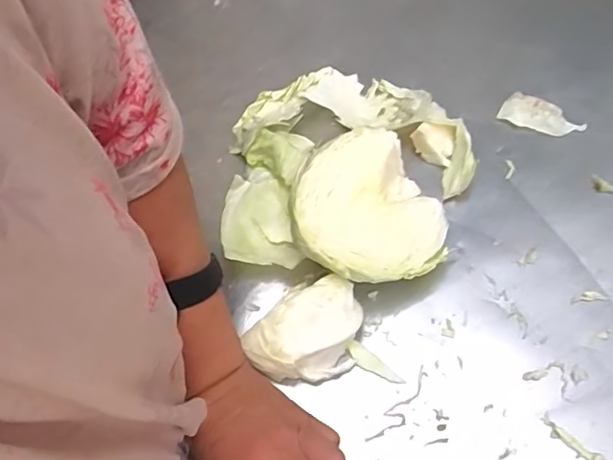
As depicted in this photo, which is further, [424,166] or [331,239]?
[424,166]

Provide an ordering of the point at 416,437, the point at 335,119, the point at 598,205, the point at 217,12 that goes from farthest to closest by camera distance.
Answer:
1. the point at 217,12
2. the point at 335,119
3. the point at 598,205
4. the point at 416,437

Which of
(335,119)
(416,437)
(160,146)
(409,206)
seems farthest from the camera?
(335,119)

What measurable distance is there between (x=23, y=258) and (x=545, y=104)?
51.5 cm

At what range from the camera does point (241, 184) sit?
0.469 metres

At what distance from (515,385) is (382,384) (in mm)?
101

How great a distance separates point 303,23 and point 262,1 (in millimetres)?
72

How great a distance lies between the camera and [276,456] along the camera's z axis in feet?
1.123

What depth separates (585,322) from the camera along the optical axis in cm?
42.4

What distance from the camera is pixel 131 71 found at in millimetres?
294

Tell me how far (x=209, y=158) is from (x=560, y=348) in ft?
1.194

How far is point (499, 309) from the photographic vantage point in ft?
1.440

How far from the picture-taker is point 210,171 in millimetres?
531

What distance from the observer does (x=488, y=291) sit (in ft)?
1.466

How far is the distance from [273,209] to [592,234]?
28.3cm

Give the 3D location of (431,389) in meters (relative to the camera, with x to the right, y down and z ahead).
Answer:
(0.097, 0.124, 0.409)

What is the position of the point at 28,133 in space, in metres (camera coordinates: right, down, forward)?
(-0.087, -0.030, 0.164)

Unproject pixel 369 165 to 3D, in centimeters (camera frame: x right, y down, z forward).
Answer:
(5.1, -5.2, 42.1)

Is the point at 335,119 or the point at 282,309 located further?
the point at 335,119

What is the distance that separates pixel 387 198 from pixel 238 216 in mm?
136

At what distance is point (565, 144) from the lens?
1.690 ft

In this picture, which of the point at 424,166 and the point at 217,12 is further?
the point at 217,12

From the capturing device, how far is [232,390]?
370 mm
